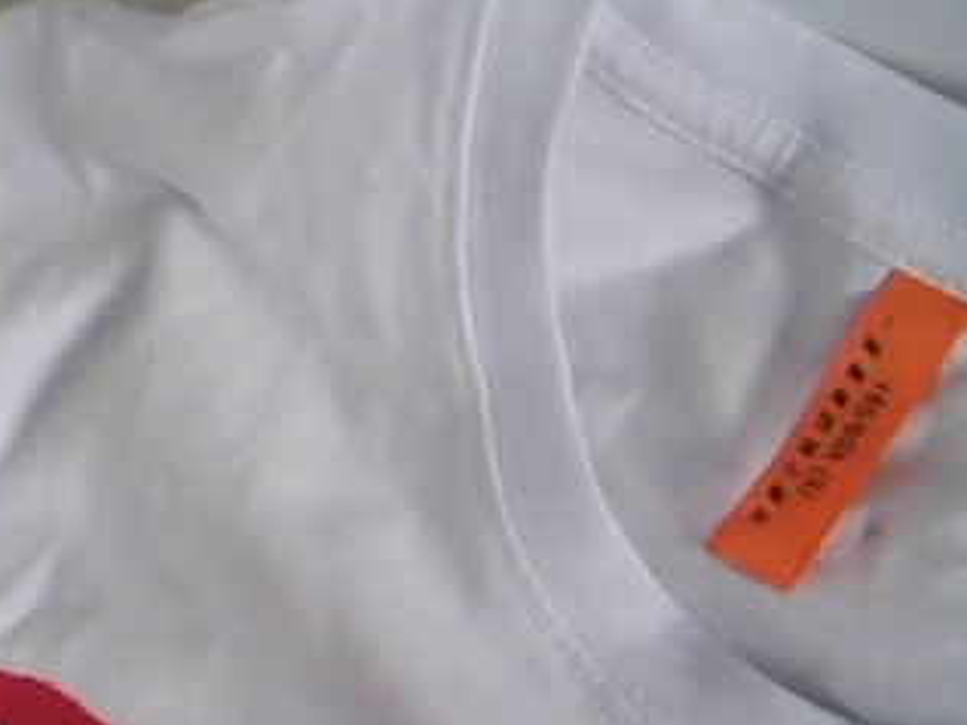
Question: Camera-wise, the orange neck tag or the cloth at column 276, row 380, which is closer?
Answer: the orange neck tag

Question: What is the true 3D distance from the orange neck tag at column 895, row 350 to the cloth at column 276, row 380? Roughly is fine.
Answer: approximately 10 centimeters

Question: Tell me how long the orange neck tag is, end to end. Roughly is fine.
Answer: approximately 5 centimeters

